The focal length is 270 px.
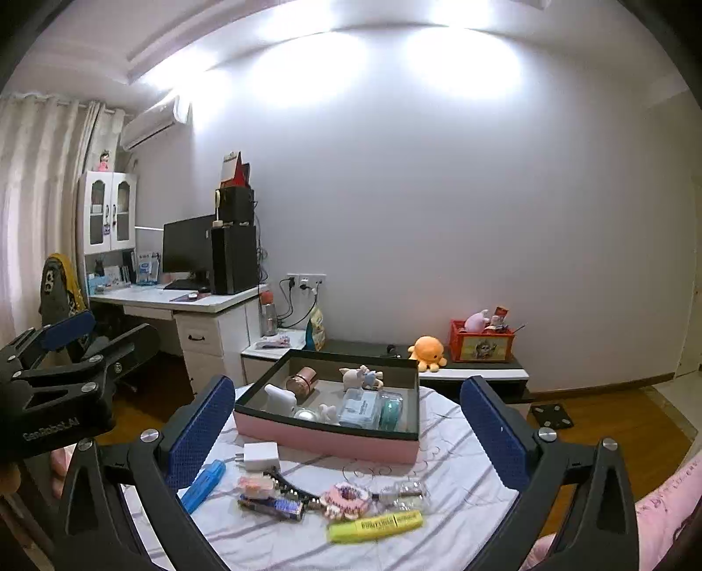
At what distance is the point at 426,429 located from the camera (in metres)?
0.391

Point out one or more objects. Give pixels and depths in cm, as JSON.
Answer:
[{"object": "pink box", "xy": [324, 439], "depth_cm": 34.0}, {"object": "yellow highlighter", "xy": [377, 525], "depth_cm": 21.5}, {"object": "counter", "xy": [461, 478], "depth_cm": 27.6}]

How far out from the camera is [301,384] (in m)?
0.474

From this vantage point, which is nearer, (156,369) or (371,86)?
(371,86)

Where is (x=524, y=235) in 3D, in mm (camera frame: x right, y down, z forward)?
(1014, -371, 1250)

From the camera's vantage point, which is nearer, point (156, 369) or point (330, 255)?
point (330, 255)

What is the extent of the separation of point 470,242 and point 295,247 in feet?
3.282

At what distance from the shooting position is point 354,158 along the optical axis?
4.479 feet

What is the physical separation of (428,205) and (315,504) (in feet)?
4.622

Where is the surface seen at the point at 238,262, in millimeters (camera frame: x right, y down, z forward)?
(-572, -209, 1369)

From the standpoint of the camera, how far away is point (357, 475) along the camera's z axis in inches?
11.96

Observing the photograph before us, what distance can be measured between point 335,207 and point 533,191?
1.168 meters

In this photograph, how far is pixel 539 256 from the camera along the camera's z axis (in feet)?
4.108

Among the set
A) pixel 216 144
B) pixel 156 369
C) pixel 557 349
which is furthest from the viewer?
pixel 156 369

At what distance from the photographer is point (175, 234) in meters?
1.554

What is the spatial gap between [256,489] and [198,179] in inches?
78.54

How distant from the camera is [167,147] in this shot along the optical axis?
1616 millimetres

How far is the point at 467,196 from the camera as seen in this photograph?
1.282 meters
